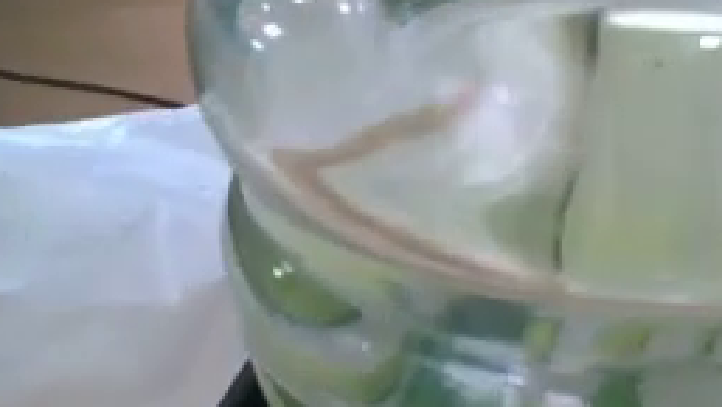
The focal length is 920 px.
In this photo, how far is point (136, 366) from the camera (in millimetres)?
158

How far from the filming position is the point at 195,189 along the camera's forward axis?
0.501ft

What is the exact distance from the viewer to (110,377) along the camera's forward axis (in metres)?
0.156

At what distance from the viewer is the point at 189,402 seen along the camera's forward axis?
0.171 meters

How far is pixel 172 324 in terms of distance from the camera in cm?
15.6

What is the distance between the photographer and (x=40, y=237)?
0.138 metres
